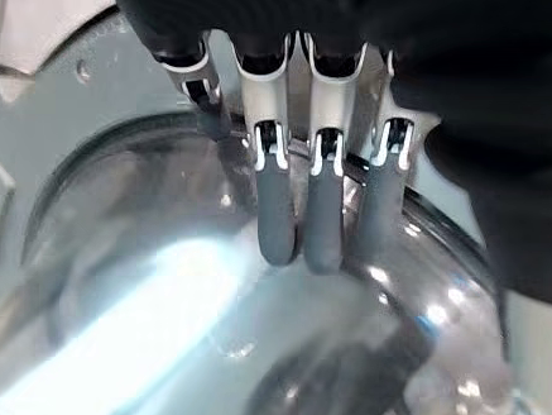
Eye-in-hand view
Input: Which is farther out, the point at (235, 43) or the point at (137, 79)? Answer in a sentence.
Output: From the camera's viewpoint, the farther of the point at (235, 43) and the point at (137, 79) is the point at (137, 79).
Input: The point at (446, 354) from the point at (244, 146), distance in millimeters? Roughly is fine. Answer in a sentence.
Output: A string stretched from the point at (446, 354) to the point at (244, 146) would measure 103 mm.
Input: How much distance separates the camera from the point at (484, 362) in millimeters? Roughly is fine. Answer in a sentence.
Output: The point at (484, 362) sits 125 mm from the camera.
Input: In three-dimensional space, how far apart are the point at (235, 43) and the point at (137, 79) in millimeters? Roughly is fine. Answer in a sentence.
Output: The direct distance between the point at (235, 43) and the point at (137, 79) works out to 124 mm.
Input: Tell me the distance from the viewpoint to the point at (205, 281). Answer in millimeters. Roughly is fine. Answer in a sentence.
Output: The estimated depth of the point at (205, 281) from the camera is 157 mm.
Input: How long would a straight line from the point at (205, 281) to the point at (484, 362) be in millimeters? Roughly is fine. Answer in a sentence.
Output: From the point at (205, 281) to the point at (484, 362) it is 103 mm.
